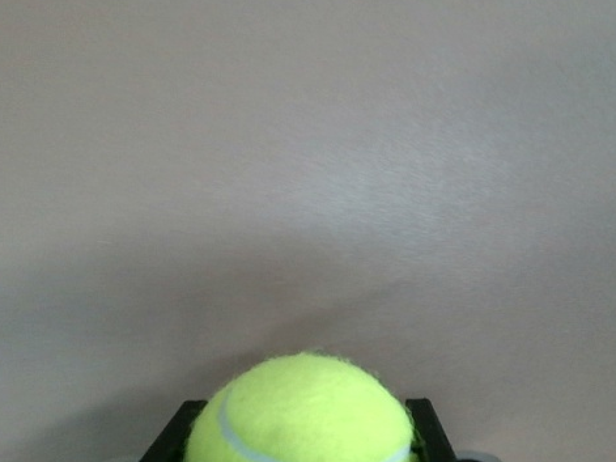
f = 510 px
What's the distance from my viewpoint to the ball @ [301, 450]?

Somewhere near 11.5 cm.

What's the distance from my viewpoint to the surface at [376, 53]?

Somewhere near 20.1 cm.

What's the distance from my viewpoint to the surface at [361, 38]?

Somewhere near 20.1 cm.

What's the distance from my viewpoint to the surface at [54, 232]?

Somewhere near 19.6 cm.

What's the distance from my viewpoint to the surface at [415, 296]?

Somewhere near 19.8 cm.

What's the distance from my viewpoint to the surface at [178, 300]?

Somewhere near 19.6 cm.

